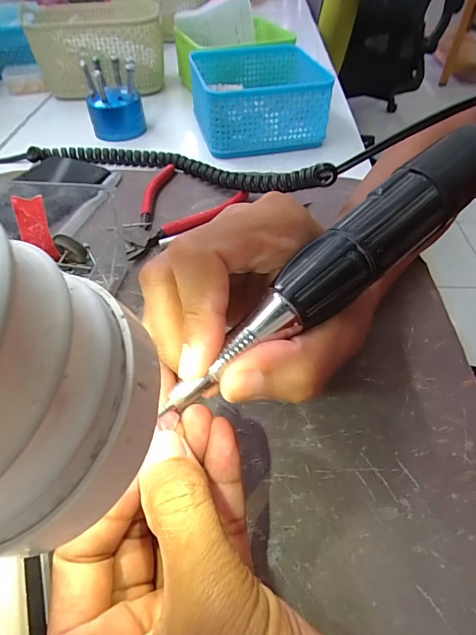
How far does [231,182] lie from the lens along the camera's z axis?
0.343m

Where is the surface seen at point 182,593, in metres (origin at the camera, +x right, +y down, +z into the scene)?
(-0.014, 0.068, 0.097)

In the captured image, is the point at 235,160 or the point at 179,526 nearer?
the point at 179,526

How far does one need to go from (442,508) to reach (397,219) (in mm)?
132

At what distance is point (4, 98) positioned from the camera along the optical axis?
527mm

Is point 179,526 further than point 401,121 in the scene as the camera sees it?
No

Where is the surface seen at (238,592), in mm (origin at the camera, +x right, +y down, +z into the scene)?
(0, 68, 97)

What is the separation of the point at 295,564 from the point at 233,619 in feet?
0.269

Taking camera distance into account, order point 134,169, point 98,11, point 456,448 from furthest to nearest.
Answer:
1. point 98,11
2. point 134,169
3. point 456,448

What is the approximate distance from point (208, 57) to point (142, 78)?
0.106 meters

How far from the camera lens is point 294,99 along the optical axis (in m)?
0.376

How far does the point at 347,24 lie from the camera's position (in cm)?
82.8

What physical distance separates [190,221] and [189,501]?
24.4 centimetres

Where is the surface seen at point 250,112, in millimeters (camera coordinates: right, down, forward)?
(12, -196, 374)

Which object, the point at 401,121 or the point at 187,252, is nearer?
the point at 187,252

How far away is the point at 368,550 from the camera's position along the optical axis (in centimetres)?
16.6

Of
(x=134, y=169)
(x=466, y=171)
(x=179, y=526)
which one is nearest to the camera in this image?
(x=179, y=526)

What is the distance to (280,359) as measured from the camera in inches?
5.17

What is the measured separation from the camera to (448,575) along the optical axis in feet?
0.524

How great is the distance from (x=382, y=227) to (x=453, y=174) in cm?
3.7

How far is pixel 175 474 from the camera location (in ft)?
0.389

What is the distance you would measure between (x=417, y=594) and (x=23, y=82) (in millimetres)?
665

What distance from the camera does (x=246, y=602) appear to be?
95 mm
